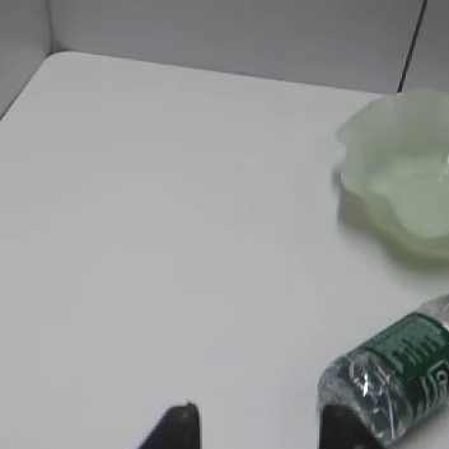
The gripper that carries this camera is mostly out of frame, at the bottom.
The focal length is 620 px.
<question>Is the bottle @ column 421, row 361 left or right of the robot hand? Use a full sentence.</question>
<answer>Compared with the jaws, the bottle @ column 421, row 361 is off to the right.</answer>
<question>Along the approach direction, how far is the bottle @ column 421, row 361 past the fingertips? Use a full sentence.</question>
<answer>Along the tool axis, the bottle @ column 421, row 361 sits beyond the tool tip by 23.2 cm.</answer>
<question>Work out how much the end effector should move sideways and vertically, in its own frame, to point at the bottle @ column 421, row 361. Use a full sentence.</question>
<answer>The sideways and vertical offset from the gripper's axis to the bottle @ column 421, row 361 is 10.2 cm to the right and 10.7 cm down.</answer>
